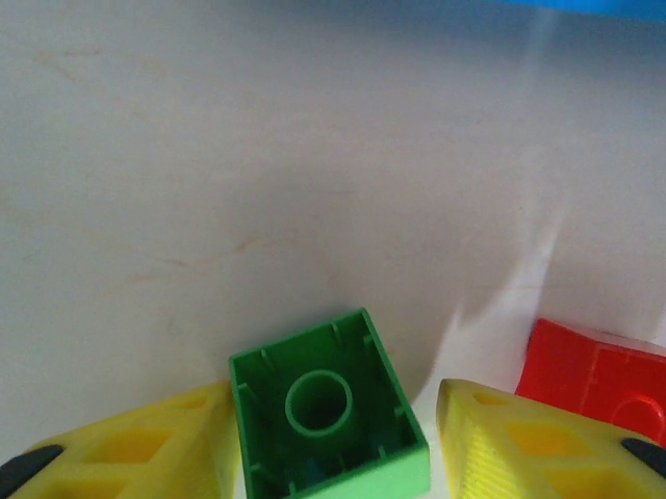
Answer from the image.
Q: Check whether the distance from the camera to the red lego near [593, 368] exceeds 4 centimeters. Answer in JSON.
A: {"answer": true}
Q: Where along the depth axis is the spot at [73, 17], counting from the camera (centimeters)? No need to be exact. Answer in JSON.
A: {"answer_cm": 8}
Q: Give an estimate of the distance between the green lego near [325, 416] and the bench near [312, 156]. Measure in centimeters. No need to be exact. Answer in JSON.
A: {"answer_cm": 6}
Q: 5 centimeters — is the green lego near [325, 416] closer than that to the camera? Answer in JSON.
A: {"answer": false}
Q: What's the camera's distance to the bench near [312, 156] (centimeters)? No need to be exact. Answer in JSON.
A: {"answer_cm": 9}
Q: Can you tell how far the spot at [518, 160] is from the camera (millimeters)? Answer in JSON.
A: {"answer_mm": 97}
